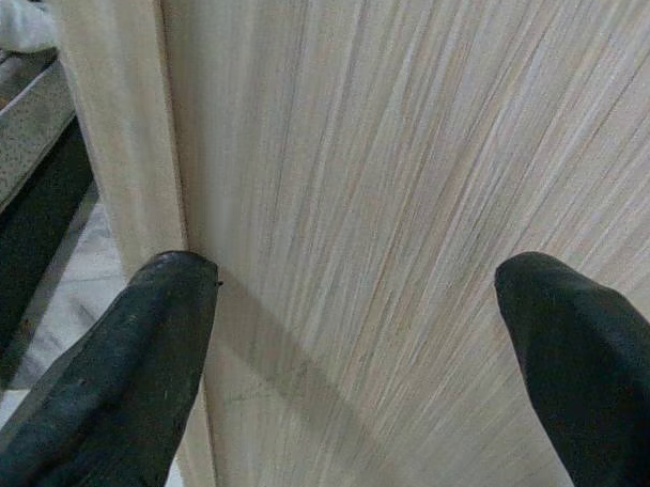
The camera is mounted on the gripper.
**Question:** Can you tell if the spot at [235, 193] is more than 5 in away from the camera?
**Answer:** no

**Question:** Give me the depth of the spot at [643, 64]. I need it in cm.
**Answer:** 8 cm

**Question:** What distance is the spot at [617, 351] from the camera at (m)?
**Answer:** 0.06 m

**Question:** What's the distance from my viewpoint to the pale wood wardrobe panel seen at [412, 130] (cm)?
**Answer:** 9 cm

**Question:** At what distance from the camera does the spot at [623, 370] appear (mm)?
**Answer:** 61 mm

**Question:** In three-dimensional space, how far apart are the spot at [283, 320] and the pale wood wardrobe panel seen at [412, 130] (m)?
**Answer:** 0.07 m

